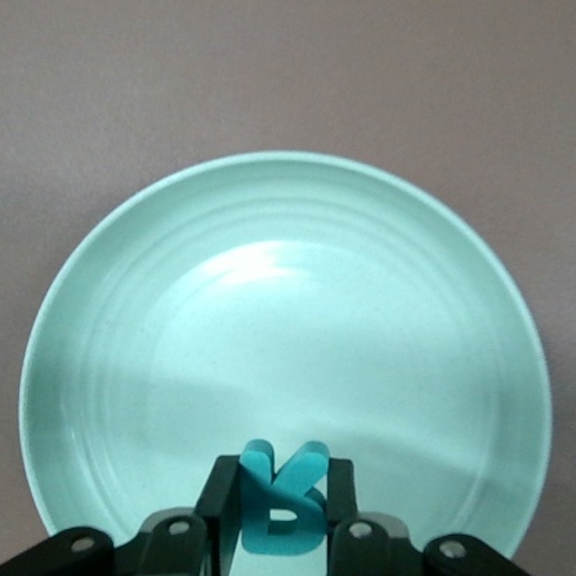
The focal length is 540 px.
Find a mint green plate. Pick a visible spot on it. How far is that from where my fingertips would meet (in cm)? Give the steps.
Where the fingertips would meet: pixel (282, 505), depth ≈ 16.4 cm
Mint green plate: pixel (282, 297), depth ≈ 22.1 cm
Ahead = object depth − fingertip depth = 22.1 − 16.4 = 5.7 cm
Right of the fingertips ≈ -0.4 cm
Down from the fingertips ≈ -6.4 cm
Straight-line distance = √(ahead² + right² + down²) = √(5.7² + (-0.4)² + (-6.4)²) = 8.6 cm
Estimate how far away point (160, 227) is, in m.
0.21
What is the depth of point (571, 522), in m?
0.23
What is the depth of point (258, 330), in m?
0.22
